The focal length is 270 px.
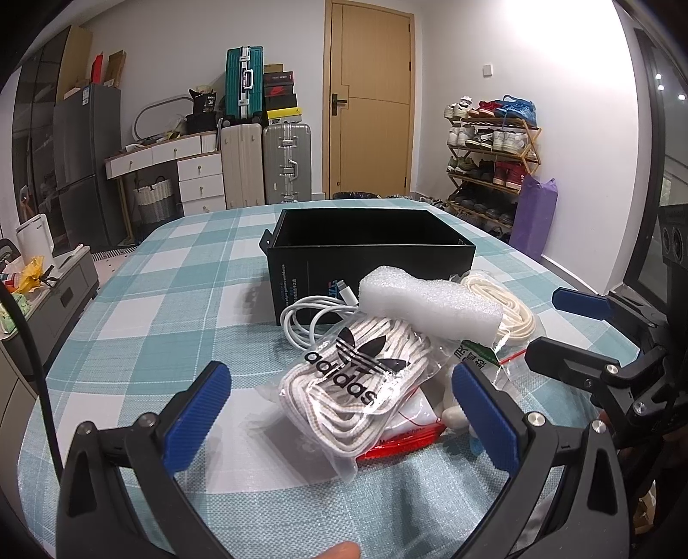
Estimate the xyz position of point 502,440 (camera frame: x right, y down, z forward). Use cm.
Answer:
(5.3, 5.1, 6.4)

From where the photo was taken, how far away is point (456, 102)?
1660 millimetres

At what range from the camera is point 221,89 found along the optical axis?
1.466 meters

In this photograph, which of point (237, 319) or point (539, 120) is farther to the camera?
point (539, 120)

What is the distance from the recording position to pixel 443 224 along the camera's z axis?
25.9 cm

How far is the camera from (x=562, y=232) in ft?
3.620

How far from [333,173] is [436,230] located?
90.84 inches

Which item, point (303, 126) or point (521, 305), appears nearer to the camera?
point (521, 305)

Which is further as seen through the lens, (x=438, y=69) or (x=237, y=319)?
(x=438, y=69)

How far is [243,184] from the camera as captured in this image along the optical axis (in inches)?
68.25

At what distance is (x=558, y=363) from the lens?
3.55 inches

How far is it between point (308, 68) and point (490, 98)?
152.8cm

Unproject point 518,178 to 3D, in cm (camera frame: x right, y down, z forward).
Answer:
(98.8, -60.1, 115.2)

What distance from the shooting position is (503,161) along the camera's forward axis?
122.4cm

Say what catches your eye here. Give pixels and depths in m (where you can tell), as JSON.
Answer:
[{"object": "shoe rack", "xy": [489, 167], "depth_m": 1.380}, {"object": "box", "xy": [370, 257], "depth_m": 0.197}, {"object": "lace bag", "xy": [356, 383]}]

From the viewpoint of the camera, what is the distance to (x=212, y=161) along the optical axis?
1580 mm

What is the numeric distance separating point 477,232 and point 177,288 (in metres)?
0.530

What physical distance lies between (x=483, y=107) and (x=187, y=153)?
2043 millimetres
